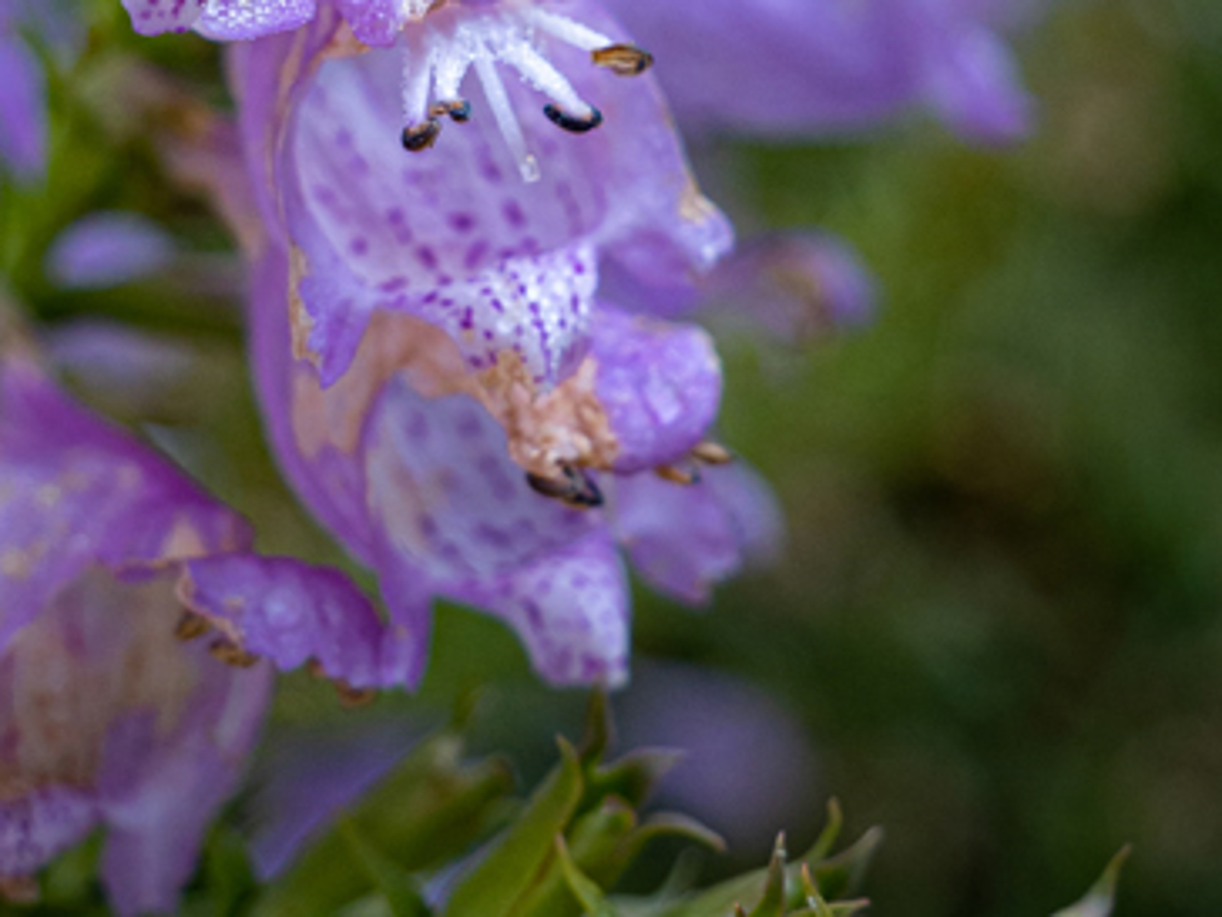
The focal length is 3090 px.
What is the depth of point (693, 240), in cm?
8.3
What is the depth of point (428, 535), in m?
0.084
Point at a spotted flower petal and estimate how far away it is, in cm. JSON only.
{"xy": [92, 649], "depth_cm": 8.9}
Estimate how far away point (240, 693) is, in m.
0.088
